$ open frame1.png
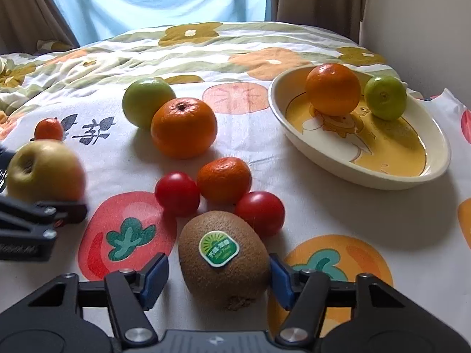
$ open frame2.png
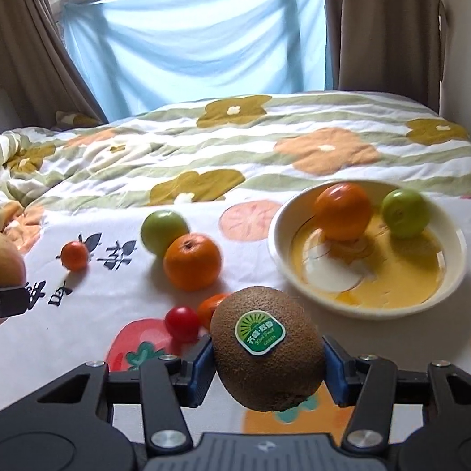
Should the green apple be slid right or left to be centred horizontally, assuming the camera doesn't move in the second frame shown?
Left

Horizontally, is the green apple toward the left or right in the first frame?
Left

